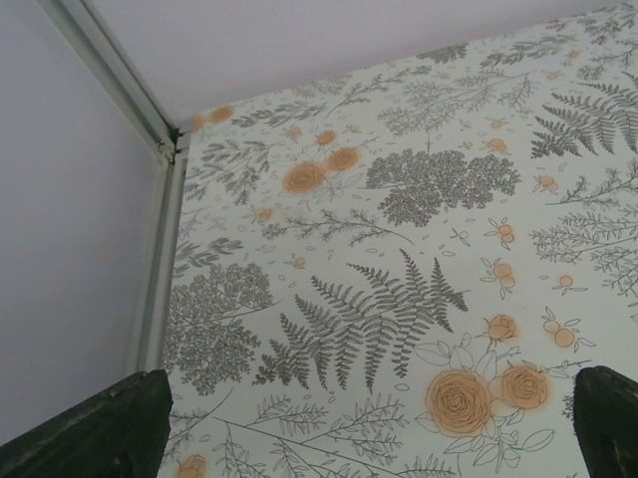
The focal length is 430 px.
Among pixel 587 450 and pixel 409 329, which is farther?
pixel 409 329

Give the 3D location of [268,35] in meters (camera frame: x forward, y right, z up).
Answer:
(0.464, -0.053, 0.217)

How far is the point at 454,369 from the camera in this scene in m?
0.269

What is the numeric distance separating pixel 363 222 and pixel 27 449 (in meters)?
0.307

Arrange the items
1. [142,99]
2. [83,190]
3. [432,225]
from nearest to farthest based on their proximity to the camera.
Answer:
[432,225]
[83,190]
[142,99]

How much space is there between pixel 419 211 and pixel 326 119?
0.161 meters

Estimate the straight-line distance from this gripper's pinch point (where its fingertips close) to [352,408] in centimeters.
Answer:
19.3

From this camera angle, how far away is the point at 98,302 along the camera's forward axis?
1.253 feet

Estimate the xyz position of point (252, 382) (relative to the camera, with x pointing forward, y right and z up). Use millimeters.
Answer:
(302, -45, -99)

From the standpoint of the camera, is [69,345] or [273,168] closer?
[69,345]

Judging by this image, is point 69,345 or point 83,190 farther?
point 83,190

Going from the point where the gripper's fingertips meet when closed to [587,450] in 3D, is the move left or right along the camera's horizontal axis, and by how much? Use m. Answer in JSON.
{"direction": "right", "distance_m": 0.044}

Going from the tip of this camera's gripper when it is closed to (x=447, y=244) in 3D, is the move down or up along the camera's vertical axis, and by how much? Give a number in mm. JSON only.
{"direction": "up", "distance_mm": 30}

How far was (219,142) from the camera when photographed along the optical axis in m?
0.471

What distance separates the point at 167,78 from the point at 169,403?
467mm

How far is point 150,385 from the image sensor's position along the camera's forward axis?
9.1 centimetres

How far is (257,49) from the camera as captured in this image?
0.476m

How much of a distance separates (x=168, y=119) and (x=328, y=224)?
28.1 centimetres

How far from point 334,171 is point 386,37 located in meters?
0.188

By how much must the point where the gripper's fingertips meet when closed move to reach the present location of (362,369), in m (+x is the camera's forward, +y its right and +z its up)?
(0.191, 0.018, -0.053)

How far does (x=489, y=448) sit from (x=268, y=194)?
274mm

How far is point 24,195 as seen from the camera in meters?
0.336

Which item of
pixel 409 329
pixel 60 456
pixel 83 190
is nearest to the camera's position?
pixel 60 456

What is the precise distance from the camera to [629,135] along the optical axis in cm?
33.8

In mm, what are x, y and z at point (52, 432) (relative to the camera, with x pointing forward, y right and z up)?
(69, -40, -29)

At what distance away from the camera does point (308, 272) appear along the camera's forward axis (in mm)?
343

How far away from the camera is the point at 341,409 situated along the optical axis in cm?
27.5
